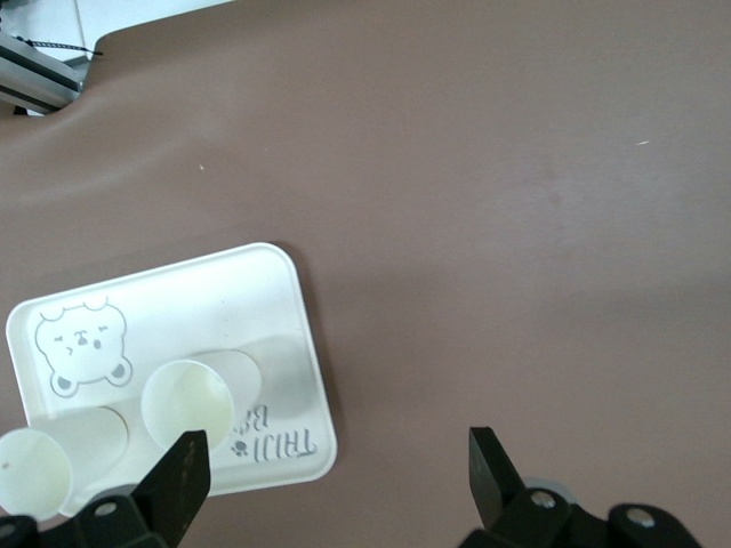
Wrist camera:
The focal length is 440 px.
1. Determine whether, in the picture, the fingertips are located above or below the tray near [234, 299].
below
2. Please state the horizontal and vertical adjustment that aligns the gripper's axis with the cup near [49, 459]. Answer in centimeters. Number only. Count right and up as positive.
-25.1, -11.4
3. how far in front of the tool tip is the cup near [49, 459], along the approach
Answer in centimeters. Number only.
18.8
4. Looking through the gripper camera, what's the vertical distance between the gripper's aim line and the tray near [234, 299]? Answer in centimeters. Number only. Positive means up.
0.9
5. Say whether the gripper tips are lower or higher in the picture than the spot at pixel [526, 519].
higher
